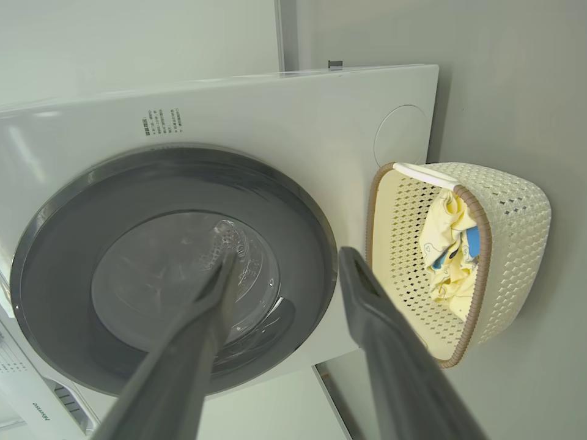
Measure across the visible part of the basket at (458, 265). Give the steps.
Physical span ≈ 25.2 cm
Edge pixels: (366, 250), (534, 278)
Span in pixels = sqrt((534 - 366)^2 + (278 - 250)^2) = 170 px
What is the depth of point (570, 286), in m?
0.378
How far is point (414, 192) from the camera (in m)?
0.529
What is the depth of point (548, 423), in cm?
43.5
